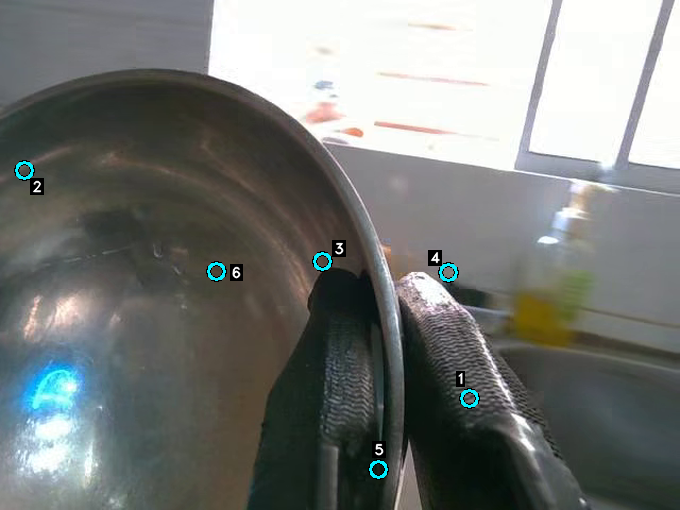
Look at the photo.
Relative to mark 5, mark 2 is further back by 6.3 cm.
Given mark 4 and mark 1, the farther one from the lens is mark 4.
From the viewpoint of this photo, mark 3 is 11.7 cm away.
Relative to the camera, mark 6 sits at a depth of 13.5 cm.
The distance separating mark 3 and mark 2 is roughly 9.4 cm.
